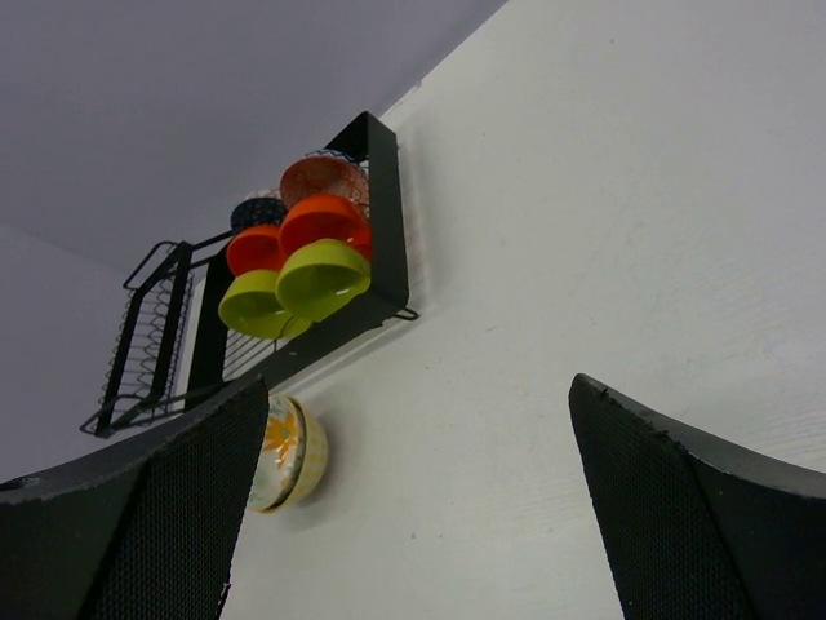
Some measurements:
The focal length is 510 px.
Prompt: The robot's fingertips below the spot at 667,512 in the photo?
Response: No.

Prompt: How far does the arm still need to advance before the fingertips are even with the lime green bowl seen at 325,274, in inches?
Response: 12 inches forward.

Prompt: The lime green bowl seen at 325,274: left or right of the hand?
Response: The answer is left.

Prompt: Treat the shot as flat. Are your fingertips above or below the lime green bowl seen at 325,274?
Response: The fingertips appear below the lime green bowl seen at 325,274 in the shot.

